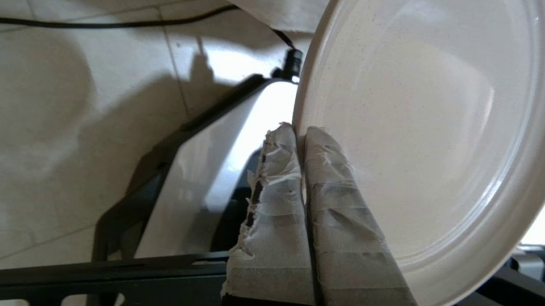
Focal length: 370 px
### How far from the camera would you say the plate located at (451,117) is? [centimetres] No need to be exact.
20 cm

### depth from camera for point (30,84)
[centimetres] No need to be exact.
55 cm

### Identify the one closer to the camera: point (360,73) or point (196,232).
point (360,73)

